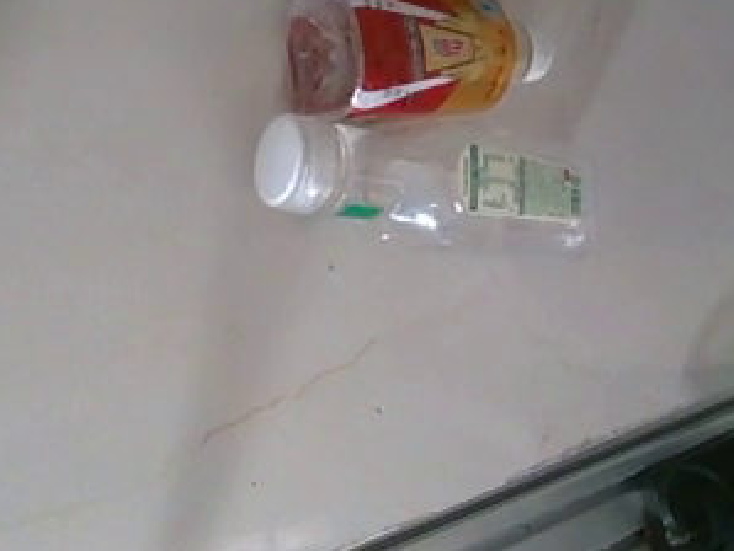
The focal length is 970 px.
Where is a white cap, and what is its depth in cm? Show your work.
Location: (299, 161)
Edge pixels: (298, 116), (298, 212)
Size in pixels = 212 − 116 = 96 px
True size ≈ 3.9 cm
Distance = focal length × true size / size in pixels = 970 × 3.9 / 96 = 39.4 cm
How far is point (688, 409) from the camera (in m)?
0.566
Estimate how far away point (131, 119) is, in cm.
39.2
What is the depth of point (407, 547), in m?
0.440
